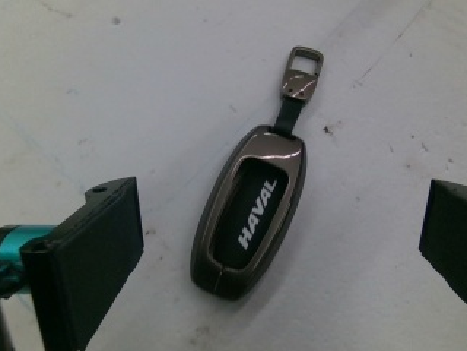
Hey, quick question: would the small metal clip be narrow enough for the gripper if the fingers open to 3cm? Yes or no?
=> Yes
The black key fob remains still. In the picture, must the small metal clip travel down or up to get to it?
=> Down
